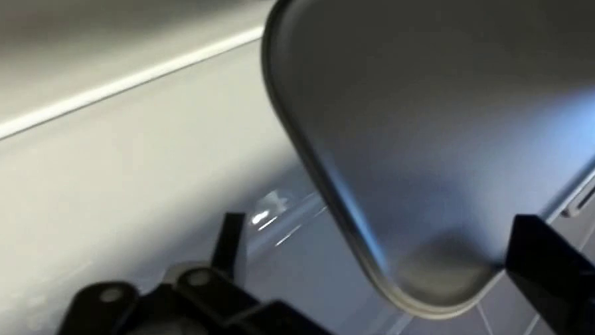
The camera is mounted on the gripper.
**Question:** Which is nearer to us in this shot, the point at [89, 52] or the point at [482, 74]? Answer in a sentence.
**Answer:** Measured from the camera, the closer of the point at [89, 52] and the point at [482, 74] is the point at [482, 74].

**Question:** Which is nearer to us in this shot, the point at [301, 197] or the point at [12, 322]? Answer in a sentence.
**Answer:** Measured from the camera, the closer of the point at [301, 197] and the point at [12, 322] is the point at [12, 322].

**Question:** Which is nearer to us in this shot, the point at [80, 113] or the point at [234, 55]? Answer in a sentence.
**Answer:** Measured from the camera, the closer of the point at [80, 113] and the point at [234, 55] is the point at [80, 113].

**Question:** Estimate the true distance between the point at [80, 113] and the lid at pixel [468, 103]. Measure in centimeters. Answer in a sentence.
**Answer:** The distance from the point at [80, 113] to the lid at pixel [468, 103] is 15.9 cm.

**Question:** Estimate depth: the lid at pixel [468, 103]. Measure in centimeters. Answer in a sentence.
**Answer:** From the viewpoint of this photo, the lid at pixel [468, 103] is 17.4 cm away.

